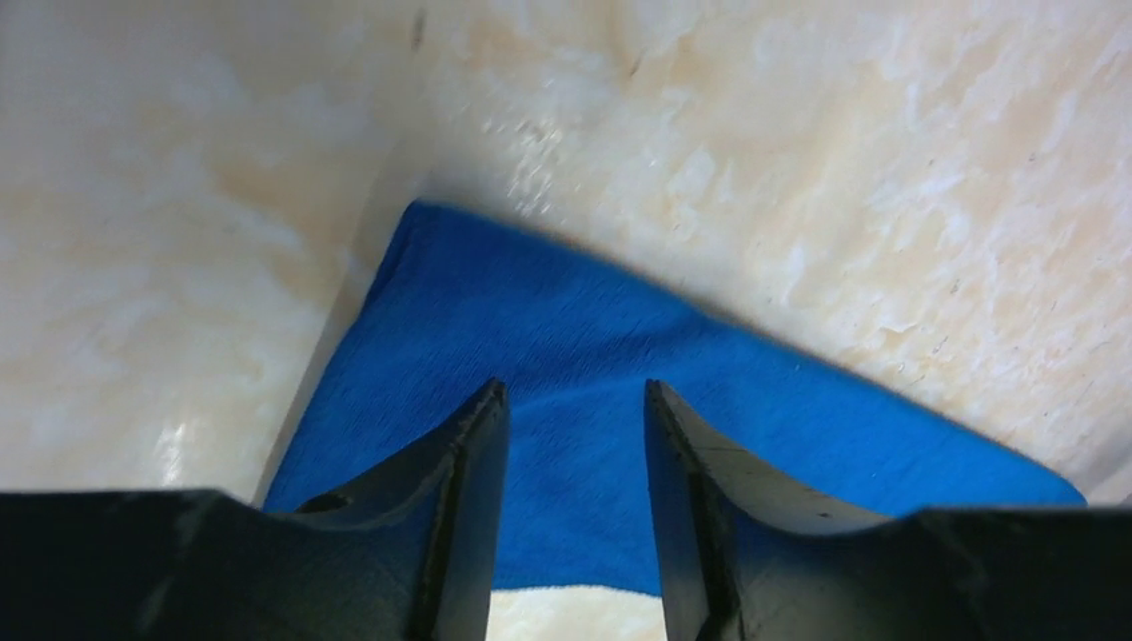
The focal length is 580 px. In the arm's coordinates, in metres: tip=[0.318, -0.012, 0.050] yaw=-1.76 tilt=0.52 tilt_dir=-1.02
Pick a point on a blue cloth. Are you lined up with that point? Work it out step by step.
Blue cloth: at (497, 306)
Where the gripper would land: (529, 328)
Gap right in the picture ~ -0.010 m
Gap up in the picture ~ 0.009 m
Picture right, in the arm's axes = (cos(yaw), sin(yaw)) = (cos(-1.76), sin(-1.76)) = (-0.188, -0.982)
Picture up, in the arm's axes = (-sin(yaw), cos(yaw)) = (0.982, -0.188)
Move = gap right * picture right + gap up * picture up = -0.010 * (-0.188, -0.982) + 0.009 * (0.982, -0.188) = (0.011, 0.008) m
Target = tip + move = (0.318, -0.012) + (0.011, 0.008) = (0.329, -0.004) m
Distance to move = sqrt(0.011**2 + 0.008**2) = 0.014 m
Lined up (within 0.02 m)? 0.014 < 0.02, so yes
